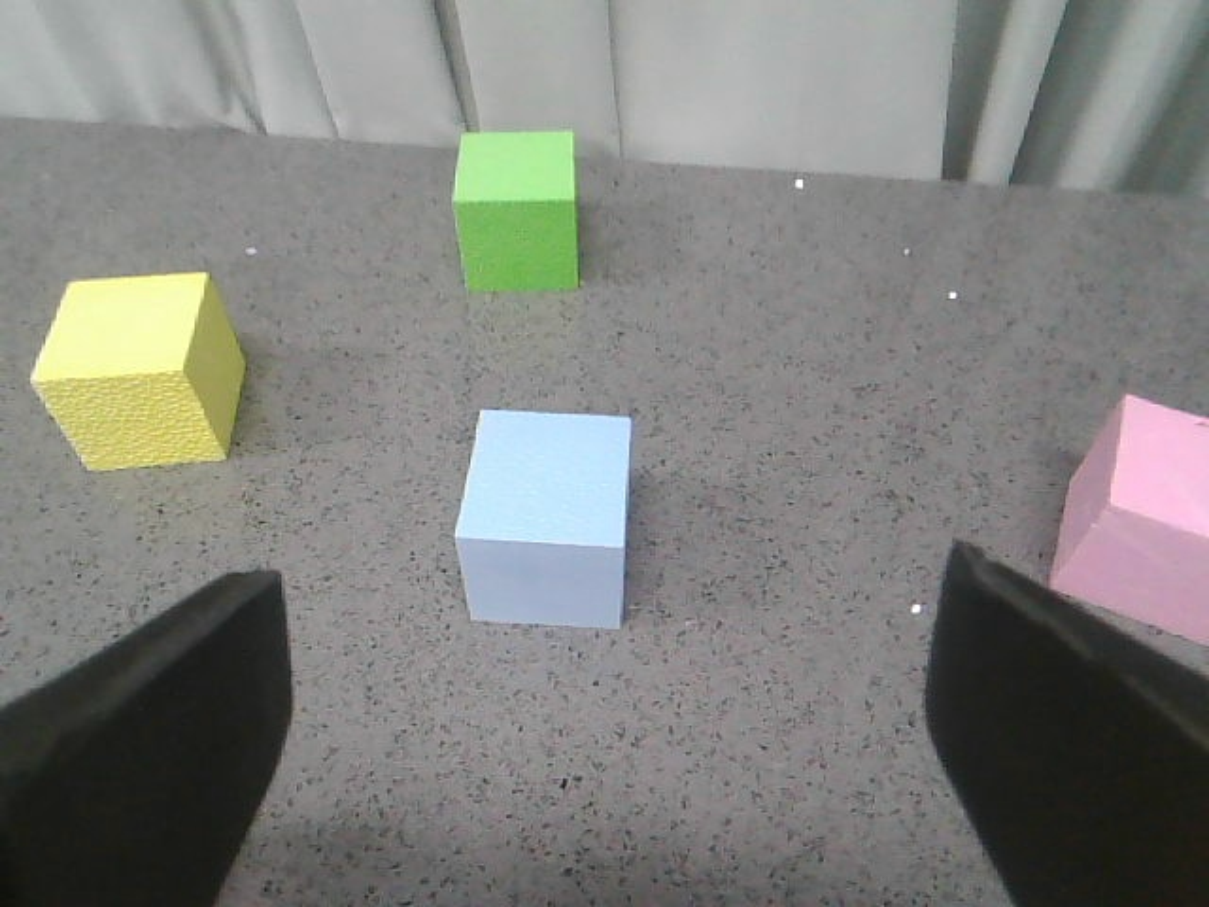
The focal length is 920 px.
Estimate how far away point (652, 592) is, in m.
0.377
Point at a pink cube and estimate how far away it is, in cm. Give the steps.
Position in the image: (1140, 513)
Edge pixels: (1127, 614), (1171, 409)
Apparent size = sqrt((1171 - 1127)^2 + (614 - 409)^2) = 210 px
True size: about 8.1 cm
Distance = focal length * true size / apparent size = 920 * 8.1 / 210 = 35.5 cm
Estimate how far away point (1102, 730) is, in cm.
7.5
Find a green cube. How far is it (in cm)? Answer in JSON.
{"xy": [516, 208], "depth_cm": 45.6}
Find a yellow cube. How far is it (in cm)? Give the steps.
Position in the image: (144, 367)
Edge pixels: (33, 380), (244, 363)
Apparent size = sqrt((244 - 33)^2 + (380 - 363)^2) = 212 px
True size: about 9.0 cm
Distance = focal length * true size / apparent size = 920 * 9.0 / 212 = 39.1 cm
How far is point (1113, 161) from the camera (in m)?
0.561
